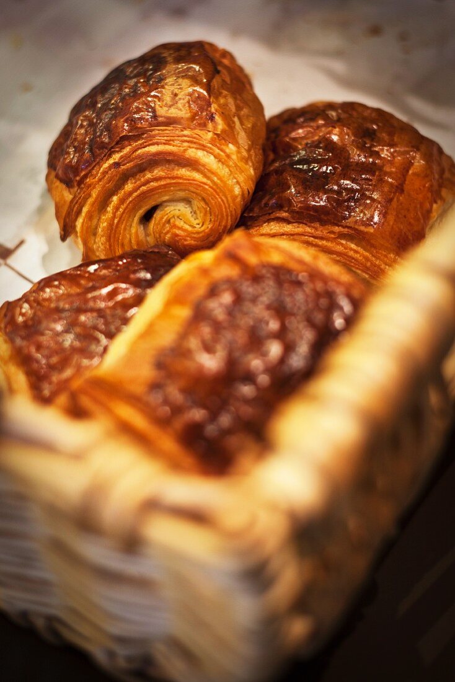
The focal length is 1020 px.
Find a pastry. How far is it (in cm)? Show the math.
Position in the image: (224, 347)
Opposite edges: (128, 425), (332, 261)
Size in pixels = √((332 − 128)² + (425 − 261)²) = 262 px
Physical size ≈ 7.7 cm
Distance from the camera = focal length × physical size ÷ size in pixels = 1020 × 7.7 ÷ 262 = 30.0 cm
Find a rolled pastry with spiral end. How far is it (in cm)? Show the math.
Position in the image: (159, 154)
Opposite edges: (62, 239), (245, 74)
Size in pixels = √((245 − 62)² + (239 − 74)²) = 246 px
Physical size ≈ 9.9 cm
Distance from the camera = focal length × physical size ÷ size in pixels = 1020 × 9.9 ÷ 246 = 41.0 cm
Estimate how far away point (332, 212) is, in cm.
40.4
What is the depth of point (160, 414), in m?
0.292
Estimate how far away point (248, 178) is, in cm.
40.7
